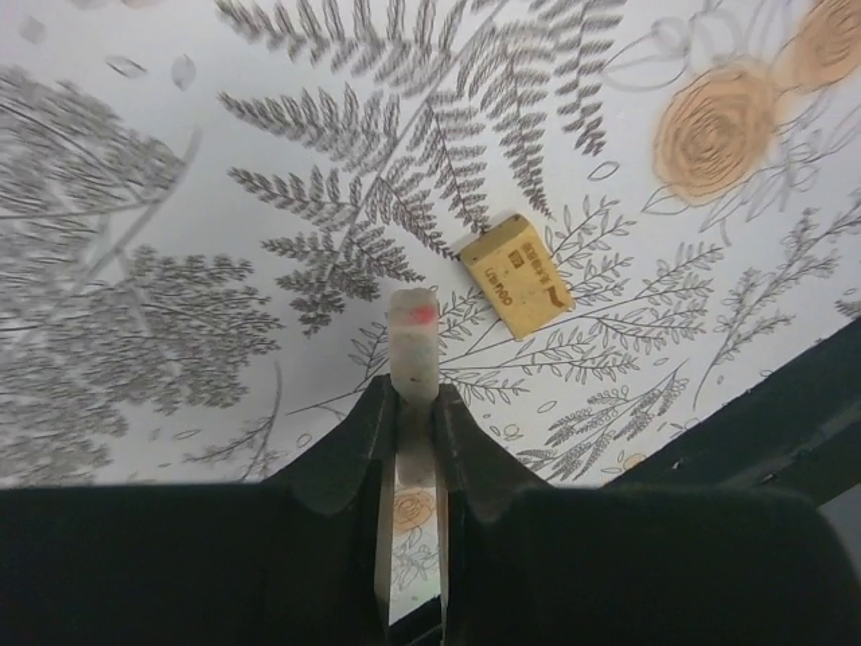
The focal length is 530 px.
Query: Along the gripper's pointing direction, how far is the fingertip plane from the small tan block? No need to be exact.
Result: ~3 cm.
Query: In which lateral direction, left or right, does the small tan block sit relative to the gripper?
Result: Right.
